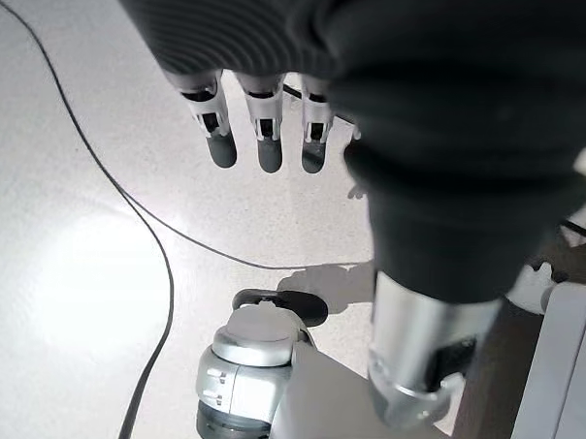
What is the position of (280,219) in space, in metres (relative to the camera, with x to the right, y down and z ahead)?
(-0.028, 0.000, 0.653)

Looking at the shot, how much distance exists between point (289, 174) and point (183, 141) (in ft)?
0.759

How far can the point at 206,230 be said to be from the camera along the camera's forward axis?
0.618 metres

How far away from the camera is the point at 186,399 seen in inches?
22.03

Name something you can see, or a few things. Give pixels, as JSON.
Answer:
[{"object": "black cable", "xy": [169, 271]}]

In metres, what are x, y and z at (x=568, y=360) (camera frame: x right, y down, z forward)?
(0.476, 0.247, 0.509)

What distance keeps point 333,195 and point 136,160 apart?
421mm

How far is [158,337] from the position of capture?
1.865 feet

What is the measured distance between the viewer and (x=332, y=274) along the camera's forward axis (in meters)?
0.652

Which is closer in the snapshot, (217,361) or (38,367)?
(217,361)

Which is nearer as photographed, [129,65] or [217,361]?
[217,361]

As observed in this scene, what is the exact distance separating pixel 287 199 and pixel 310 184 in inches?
2.52

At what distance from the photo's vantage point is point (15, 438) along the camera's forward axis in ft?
1.713

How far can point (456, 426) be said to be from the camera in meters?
0.663

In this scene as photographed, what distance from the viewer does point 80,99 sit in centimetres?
61.9

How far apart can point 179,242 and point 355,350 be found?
0.442m

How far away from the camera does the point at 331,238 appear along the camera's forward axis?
26.24 inches

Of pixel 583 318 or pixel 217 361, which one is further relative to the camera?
pixel 583 318
